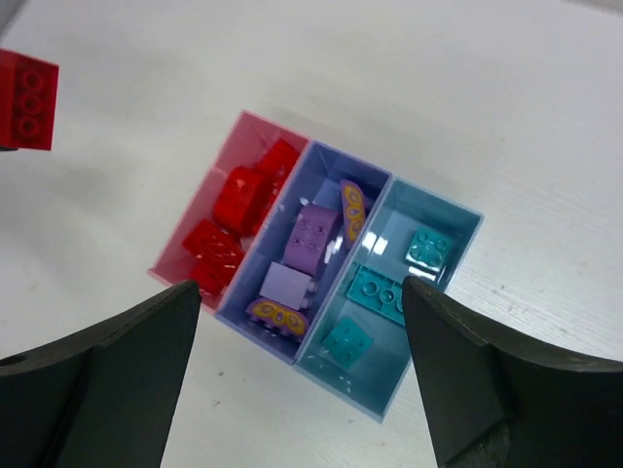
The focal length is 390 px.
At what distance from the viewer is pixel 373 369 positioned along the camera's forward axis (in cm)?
33.9

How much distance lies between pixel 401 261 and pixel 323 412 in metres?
0.152

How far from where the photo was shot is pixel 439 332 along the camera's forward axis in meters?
0.105

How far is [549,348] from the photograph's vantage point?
0.260ft

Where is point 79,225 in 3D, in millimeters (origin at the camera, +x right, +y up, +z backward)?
(-269, 13, -439)

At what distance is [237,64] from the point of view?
43.8 centimetres

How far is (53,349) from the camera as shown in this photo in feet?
0.276

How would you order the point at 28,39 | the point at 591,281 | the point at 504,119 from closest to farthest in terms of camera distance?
the point at 591,281 < the point at 504,119 < the point at 28,39

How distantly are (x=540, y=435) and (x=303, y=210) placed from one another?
29.1cm

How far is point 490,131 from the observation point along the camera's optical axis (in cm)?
36.3

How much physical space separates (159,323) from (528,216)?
1.087 feet

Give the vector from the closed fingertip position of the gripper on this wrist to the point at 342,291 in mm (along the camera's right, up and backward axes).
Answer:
(29, -25, -165)

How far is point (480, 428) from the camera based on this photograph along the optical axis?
7.9 cm

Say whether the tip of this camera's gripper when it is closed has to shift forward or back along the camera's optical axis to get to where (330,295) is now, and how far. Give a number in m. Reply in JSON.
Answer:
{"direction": "forward", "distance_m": 0.142}

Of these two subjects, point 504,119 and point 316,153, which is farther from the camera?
point 504,119

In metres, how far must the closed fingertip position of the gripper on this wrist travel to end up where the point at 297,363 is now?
0.155

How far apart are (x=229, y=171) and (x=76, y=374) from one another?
0.990 feet

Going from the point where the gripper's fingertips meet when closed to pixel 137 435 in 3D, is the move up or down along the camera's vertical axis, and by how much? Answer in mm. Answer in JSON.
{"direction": "down", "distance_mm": 32}

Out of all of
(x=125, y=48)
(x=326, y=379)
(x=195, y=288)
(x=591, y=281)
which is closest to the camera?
(x=195, y=288)

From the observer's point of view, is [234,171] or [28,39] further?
[28,39]

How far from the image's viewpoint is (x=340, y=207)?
1.228 ft

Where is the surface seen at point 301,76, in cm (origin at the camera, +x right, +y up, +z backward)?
(-1.3, 17.4, -41.7)

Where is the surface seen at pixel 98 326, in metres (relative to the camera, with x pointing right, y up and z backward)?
(-0.056, -0.023, -0.099)

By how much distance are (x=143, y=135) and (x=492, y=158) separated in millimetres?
378

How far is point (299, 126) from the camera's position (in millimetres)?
405

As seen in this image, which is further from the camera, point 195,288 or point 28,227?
point 28,227

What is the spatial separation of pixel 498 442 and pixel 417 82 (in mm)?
378
